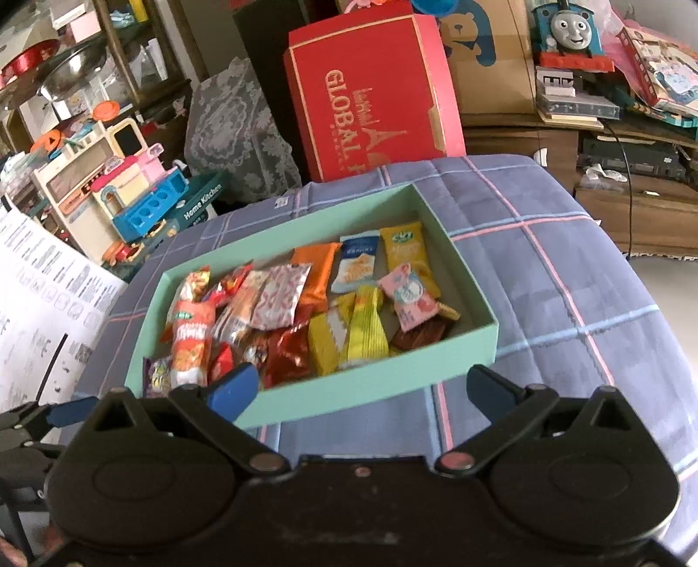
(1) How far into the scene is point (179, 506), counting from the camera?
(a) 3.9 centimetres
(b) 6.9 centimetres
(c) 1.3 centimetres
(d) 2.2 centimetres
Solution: (a)
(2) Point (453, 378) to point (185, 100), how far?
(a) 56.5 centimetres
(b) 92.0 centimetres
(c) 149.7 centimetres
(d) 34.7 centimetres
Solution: (c)
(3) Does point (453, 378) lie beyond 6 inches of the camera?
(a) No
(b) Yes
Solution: (b)
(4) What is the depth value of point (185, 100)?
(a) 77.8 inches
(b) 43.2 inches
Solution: (b)
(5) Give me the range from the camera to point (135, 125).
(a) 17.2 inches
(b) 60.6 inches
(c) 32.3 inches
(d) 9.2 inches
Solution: (c)
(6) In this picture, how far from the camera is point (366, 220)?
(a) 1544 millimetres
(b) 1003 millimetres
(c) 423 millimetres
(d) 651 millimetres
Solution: (c)
